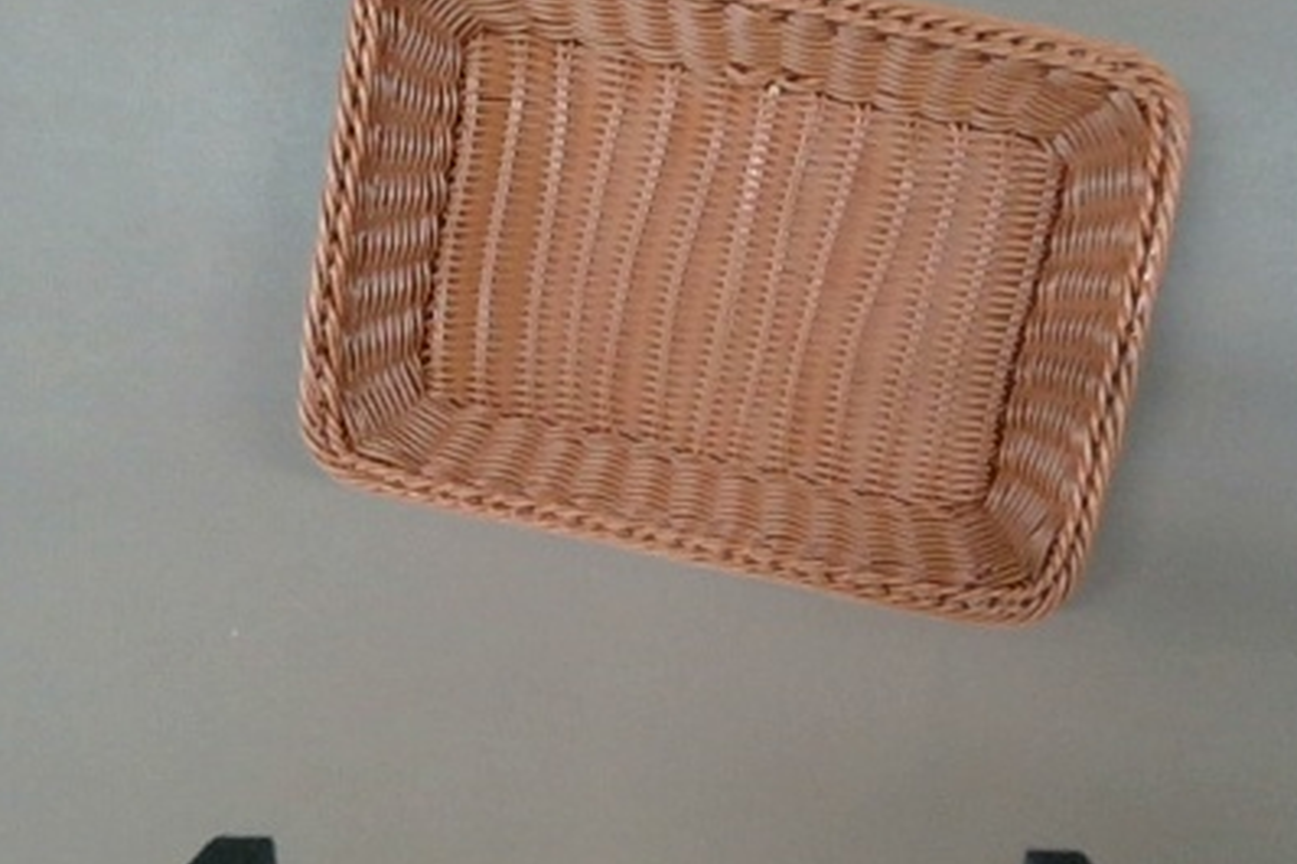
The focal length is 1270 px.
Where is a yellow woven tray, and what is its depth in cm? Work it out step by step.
Position in the image: (738, 265)
Edge pixels: (330, 176), (1136, 353)
Size in the image = √((1136 - 330)² + (353 - 176)²) = 825 px
Actual size ≈ 34.2 cm
Depth = focal length × actual size / size in the image = 1270 × 34.2 / 825 = 52.6 cm
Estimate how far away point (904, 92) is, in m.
0.55
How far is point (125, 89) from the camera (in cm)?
58.3
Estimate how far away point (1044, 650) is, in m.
0.61
